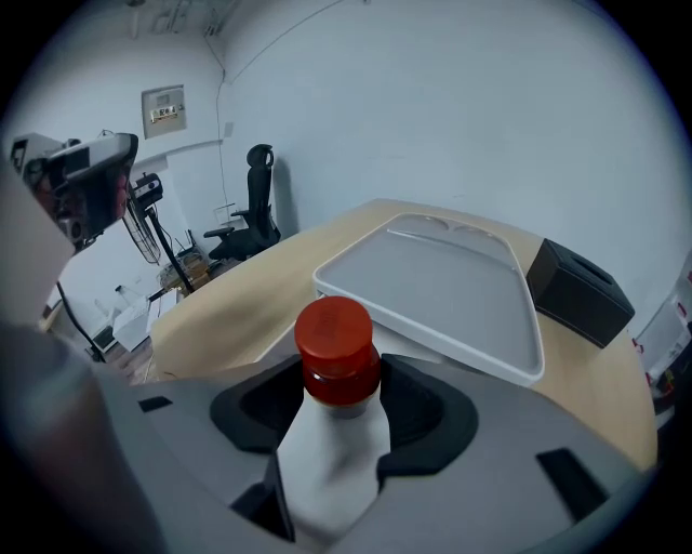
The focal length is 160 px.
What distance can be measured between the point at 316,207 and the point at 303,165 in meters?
0.330

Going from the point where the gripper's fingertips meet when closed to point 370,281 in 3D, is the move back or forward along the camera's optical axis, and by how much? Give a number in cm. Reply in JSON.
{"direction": "forward", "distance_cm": 2.7}

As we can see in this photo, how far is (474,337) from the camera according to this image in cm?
8.2

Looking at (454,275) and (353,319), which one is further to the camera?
(454,275)

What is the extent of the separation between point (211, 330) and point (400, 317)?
9.75 inches

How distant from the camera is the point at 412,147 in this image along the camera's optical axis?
2.110 ft

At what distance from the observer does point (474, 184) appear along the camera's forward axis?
0.575 m

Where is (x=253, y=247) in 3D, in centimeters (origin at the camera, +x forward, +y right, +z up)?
(114.4, -71.1, 20.3)

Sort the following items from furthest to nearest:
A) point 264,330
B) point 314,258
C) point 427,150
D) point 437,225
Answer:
point 427,150 > point 314,258 > point 437,225 > point 264,330

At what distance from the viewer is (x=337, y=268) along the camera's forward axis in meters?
0.152

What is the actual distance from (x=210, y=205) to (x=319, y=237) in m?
1.927

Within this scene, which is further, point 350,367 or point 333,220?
point 333,220

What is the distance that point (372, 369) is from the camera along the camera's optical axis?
0.074 metres

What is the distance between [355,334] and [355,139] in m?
1.049

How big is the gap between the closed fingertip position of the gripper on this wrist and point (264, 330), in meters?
0.132

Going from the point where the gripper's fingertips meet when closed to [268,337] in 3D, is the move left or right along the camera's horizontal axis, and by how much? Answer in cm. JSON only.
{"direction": "left", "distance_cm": 8.9}

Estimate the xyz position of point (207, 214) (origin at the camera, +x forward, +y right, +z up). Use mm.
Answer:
(1467, -1587, 672)

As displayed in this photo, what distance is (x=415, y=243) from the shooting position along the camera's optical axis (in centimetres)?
18.6

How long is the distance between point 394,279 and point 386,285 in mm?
10

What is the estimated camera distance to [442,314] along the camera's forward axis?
3.92 inches

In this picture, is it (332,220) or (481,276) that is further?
(332,220)

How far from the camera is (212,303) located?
0.754ft

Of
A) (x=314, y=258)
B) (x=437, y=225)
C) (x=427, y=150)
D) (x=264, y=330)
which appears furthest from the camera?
(x=427, y=150)

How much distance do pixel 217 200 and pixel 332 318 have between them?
2.235 metres

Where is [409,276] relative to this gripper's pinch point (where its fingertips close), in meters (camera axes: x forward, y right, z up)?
(0.030, 0.061, 0.051)

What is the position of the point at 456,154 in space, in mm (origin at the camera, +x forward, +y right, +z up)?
(551, 491, 534)

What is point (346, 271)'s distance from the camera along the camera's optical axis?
148mm
